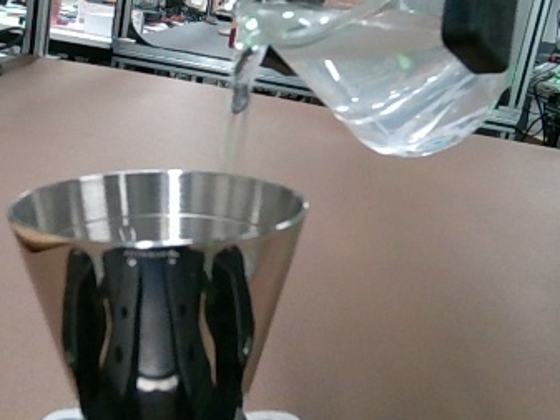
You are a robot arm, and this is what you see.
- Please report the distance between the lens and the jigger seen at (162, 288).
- 0.094m
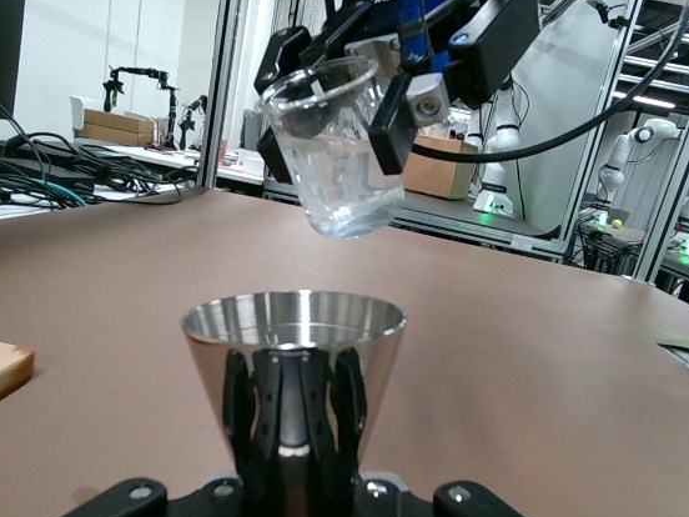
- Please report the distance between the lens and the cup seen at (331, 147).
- 0.236m
